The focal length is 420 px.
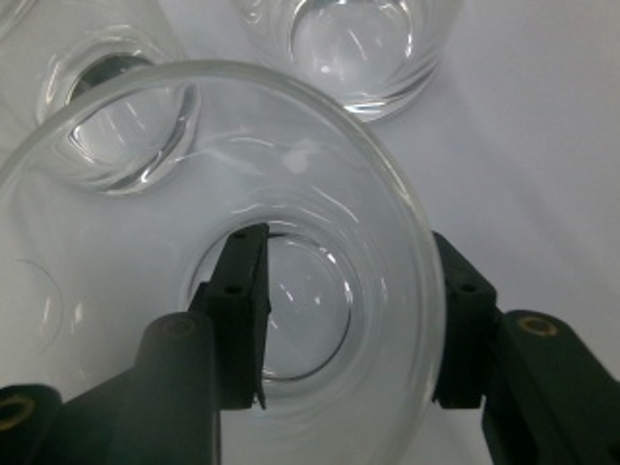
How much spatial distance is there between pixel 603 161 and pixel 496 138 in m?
0.033

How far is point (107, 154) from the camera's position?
16.0cm

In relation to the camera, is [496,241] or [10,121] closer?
[496,241]

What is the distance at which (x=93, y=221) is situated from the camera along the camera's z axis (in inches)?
6.17

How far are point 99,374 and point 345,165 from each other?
0.361 feet

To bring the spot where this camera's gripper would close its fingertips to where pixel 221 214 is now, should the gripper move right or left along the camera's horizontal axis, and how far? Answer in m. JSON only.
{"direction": "left", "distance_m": 0.036}

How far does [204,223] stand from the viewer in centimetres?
15.1

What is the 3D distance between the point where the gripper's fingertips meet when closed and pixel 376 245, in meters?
0.026

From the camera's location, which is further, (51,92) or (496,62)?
(51,92)

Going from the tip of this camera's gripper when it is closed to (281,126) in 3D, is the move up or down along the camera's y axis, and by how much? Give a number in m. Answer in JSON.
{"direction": "up", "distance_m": 0.044}

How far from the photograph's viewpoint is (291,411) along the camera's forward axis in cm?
13.5

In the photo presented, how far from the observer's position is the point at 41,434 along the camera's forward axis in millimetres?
49

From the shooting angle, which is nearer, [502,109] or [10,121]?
[502,109]

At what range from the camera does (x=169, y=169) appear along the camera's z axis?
0.507ft

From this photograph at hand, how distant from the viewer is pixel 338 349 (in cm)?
13.7

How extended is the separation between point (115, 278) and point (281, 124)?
83mm

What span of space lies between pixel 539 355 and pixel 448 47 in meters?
0.125

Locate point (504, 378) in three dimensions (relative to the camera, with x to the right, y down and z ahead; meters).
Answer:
(0.031, 0.023, 0.068)

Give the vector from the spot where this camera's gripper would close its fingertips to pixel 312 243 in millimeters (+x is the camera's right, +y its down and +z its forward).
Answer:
(-4, -3, 32)

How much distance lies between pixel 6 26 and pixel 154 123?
0.310 ft

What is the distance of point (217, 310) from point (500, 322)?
0.048 m

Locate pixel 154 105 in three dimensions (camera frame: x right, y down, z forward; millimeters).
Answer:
(-60, -49, 160)

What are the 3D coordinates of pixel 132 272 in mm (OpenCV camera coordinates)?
(-65, 14, 151)

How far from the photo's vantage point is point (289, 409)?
13.5 cm

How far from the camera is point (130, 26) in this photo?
0.171 metres
